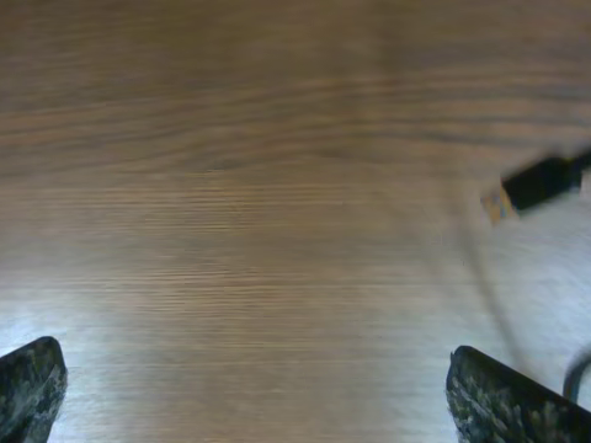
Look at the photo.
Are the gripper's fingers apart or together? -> The gripper is open, with its fingers wide apart.
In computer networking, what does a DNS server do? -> It translates domain names into IP addresses.
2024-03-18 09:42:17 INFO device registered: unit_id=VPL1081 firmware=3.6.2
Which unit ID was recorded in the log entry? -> The recorded unit ID is VPL1081.
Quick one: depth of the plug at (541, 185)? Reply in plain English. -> From the viewpoint of this photo, the plug at (541, 185) is 20.3 centimeters away.
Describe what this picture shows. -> A blurry close-up of a brown wood-grain surface, with a black cable connector with a metallic tip at the right and two dark, speckled gripper fingertips at the bottom corners.
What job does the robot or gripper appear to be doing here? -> Possibly reaching for a cable connector
